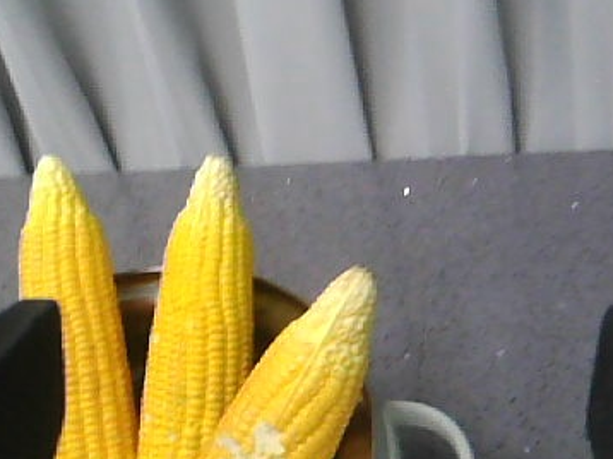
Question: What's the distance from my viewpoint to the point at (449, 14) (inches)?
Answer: About 26.0 in

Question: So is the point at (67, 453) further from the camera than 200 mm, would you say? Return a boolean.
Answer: True

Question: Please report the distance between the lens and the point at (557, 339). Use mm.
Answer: About 567 mm

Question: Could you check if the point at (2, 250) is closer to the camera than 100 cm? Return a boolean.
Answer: True

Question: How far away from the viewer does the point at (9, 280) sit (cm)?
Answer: About 73.6 cm

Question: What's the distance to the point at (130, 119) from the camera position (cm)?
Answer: About 79.2 cm

